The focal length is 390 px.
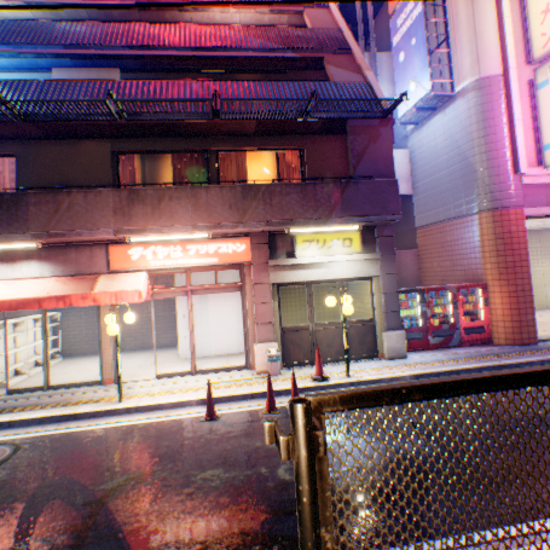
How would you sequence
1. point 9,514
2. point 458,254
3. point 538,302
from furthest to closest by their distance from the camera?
point 538,302 > point 458,254 > point 9,514

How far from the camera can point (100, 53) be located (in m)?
12.1

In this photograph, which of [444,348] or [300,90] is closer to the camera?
[300,90]

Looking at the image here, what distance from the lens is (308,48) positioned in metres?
13.2

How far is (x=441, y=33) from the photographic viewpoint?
1431cm

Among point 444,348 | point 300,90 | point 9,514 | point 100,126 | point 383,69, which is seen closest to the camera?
point 9,514

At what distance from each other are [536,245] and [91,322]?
75.5 ft

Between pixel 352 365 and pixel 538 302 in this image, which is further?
pixel 538 302

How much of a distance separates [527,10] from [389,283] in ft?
33.7

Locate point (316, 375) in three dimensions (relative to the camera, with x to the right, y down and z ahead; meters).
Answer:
(1.08, 2.60, 10.24)

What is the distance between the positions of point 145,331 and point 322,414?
16756 mm

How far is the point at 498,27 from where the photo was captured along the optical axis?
12.7 m

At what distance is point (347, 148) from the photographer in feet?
40.7

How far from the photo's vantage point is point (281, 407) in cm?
903

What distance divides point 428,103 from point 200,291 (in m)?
11.2

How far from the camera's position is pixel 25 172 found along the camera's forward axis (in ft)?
36.2

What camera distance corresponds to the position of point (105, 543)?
474cm

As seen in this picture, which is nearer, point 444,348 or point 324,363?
point 324,363

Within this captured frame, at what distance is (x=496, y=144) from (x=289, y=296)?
885 centimetres

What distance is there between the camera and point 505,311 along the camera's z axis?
42.1 feet

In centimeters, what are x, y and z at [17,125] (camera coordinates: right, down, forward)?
(-682, -399, 1008)

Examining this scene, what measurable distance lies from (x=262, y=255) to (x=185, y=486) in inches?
270

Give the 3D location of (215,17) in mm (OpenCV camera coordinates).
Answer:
(-2429, -10599, 15390)
